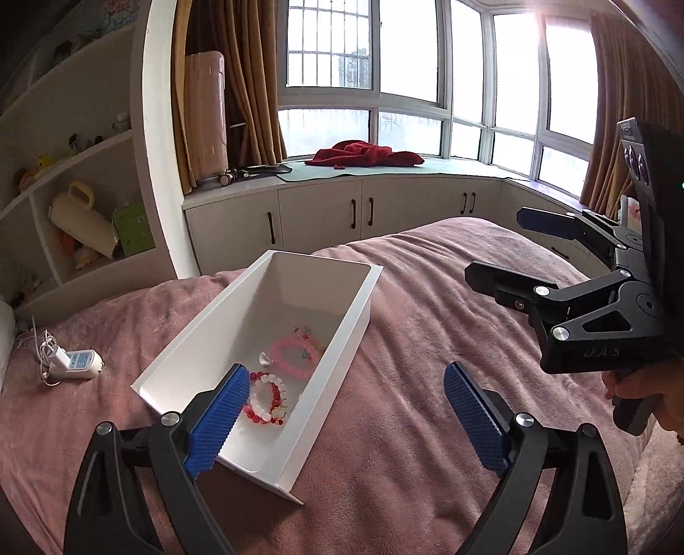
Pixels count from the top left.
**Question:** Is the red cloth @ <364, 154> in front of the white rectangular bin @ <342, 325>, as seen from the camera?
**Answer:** no

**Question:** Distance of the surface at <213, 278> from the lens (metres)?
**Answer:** 0.521 metres

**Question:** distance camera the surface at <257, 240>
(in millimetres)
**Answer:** 970 millimetres

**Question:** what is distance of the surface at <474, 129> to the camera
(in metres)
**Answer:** 1.809 metres

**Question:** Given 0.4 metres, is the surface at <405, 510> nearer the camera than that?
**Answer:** yes

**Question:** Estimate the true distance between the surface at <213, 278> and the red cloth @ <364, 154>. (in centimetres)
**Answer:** 103.6 centimetres

